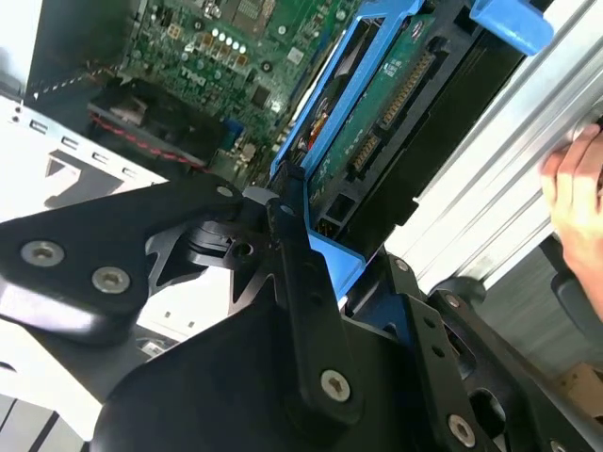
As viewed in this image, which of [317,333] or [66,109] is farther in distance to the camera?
[66,109]

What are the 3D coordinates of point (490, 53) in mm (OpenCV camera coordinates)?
(53, -47, 102)

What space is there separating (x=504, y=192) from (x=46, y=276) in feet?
1.614

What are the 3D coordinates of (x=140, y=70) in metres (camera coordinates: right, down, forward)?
(-0.162, -0.157, 0.378)

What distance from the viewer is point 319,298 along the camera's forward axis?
0.082 metres

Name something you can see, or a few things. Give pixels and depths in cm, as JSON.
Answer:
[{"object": "disk", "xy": [391, 90], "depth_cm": 11.3}]

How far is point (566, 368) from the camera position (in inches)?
73.00

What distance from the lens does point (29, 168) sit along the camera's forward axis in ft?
1.521

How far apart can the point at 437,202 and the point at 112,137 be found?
0.367m

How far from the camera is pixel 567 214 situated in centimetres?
41.8

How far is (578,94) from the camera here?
1.284ft

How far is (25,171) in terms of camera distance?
0.466m

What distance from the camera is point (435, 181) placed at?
451mm

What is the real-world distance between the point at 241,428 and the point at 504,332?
200.4cm

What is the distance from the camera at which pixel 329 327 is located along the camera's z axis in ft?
0.246

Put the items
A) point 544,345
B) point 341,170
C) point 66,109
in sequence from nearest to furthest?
point 341,170, point 66,109, point 544,345

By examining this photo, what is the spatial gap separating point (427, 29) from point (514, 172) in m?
0.399

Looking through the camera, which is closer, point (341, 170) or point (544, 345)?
point (341, 170)
